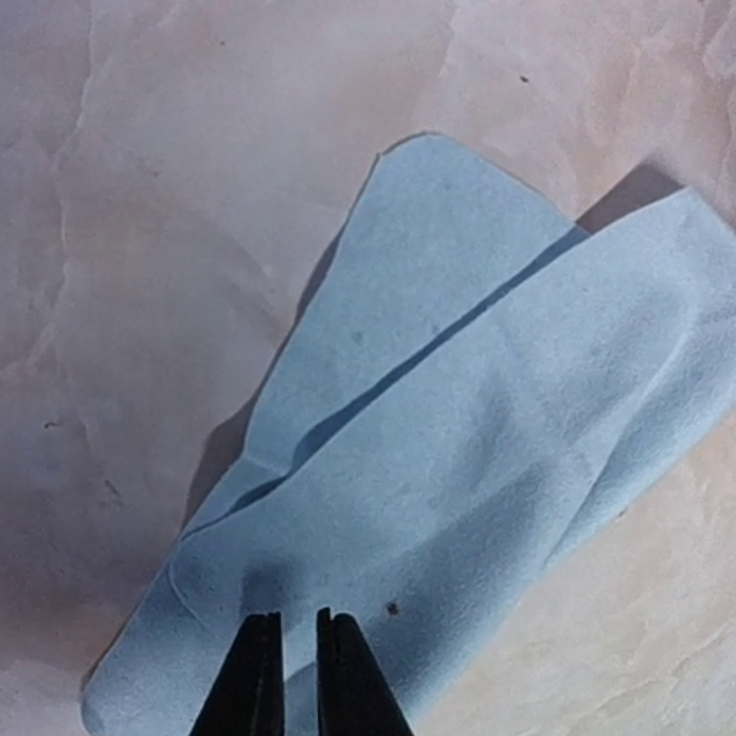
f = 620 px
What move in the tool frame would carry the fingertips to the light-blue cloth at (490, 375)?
Right by 3.3 centimetres / up by 3.6 centimetres / forward by 2.6 centimetres.
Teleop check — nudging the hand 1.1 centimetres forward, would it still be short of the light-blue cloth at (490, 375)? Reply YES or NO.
YES.
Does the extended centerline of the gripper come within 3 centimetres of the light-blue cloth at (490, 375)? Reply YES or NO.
NO.
